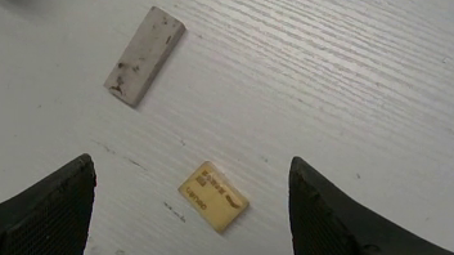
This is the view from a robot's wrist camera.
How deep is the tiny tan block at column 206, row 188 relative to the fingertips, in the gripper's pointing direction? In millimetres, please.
56 mm
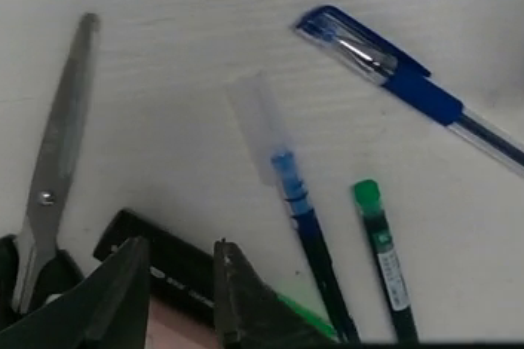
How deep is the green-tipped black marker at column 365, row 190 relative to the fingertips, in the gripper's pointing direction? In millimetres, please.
59 mm
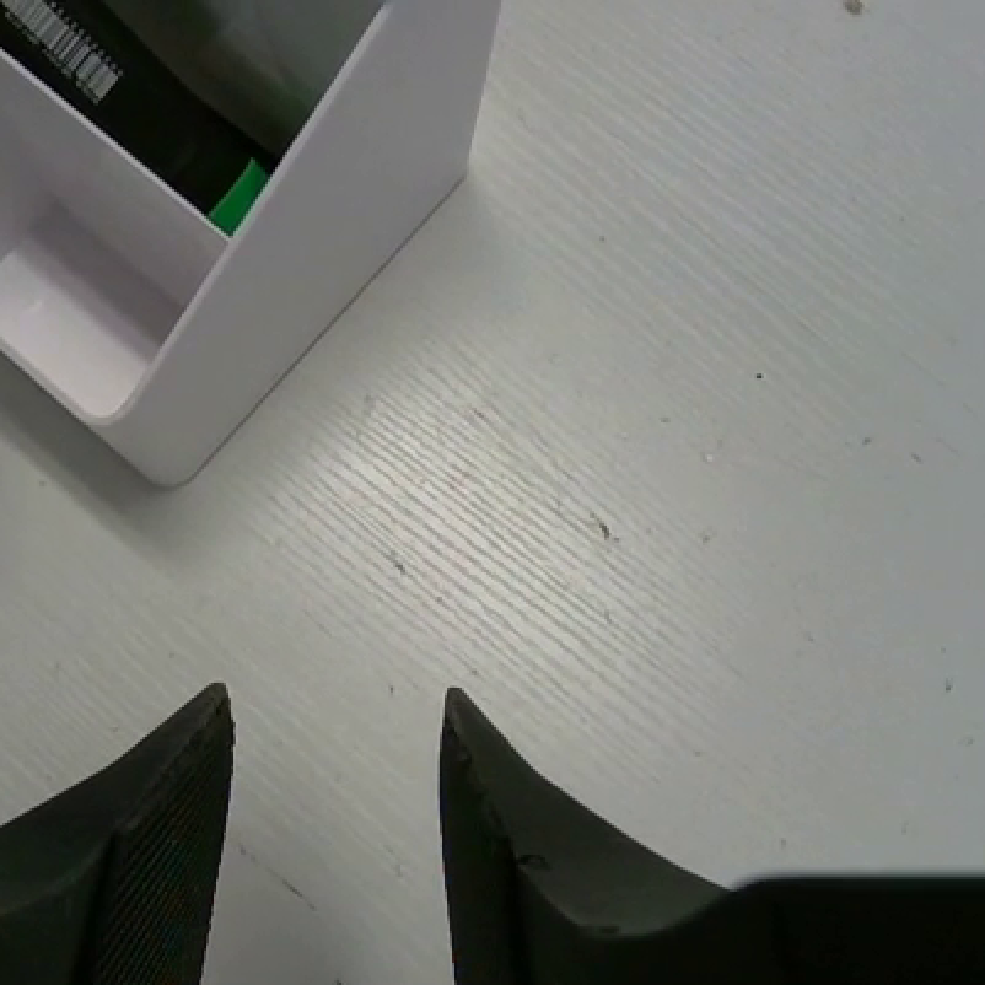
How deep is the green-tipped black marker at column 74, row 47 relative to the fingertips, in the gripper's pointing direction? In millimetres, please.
152 mm
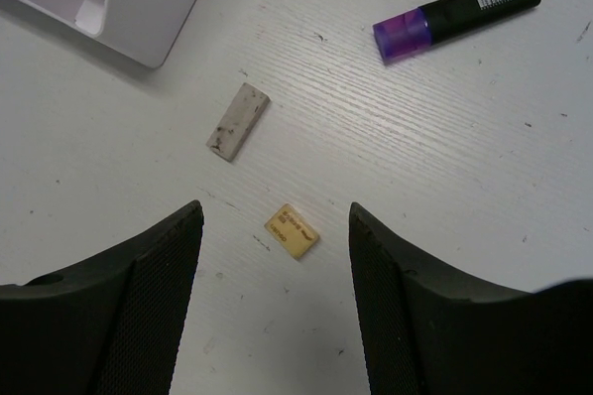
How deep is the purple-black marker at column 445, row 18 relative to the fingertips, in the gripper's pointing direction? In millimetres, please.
152 mm
